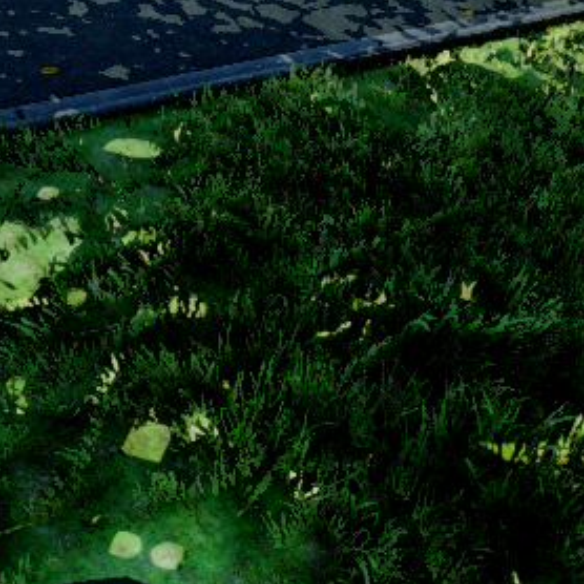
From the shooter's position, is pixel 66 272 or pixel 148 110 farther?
pixel 148 110

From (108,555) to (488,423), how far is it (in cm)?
186

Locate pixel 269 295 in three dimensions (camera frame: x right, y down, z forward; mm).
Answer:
(-86, 25, 3574)

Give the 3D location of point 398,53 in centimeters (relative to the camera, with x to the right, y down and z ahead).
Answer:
(91, -194, 557)

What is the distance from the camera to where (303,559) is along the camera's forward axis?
2.93 meters

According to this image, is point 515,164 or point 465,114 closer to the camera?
point 515,164

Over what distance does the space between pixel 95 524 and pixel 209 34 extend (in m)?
3.89

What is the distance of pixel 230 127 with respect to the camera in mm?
4753

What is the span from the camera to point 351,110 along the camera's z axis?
193 inches

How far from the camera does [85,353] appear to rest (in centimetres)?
358

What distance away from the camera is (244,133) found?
15.8 feet

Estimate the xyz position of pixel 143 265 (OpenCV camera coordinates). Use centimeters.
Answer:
(-76, -13, 388)

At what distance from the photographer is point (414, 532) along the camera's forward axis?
303 centimetres

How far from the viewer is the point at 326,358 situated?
11.5 ft

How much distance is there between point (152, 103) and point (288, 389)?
2.41 m

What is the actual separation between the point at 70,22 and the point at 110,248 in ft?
7.96

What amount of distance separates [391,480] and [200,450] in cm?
88

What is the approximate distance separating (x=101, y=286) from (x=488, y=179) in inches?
102

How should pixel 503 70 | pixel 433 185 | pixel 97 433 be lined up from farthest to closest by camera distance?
pixel 503 70
pixel 433 185
pixel 97 433

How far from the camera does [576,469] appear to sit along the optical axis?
299cm

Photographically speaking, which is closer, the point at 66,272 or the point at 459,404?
the point at 459,404

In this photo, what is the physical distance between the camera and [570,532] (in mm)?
2764

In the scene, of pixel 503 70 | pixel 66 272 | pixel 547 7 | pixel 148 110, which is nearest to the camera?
pixel 66 272
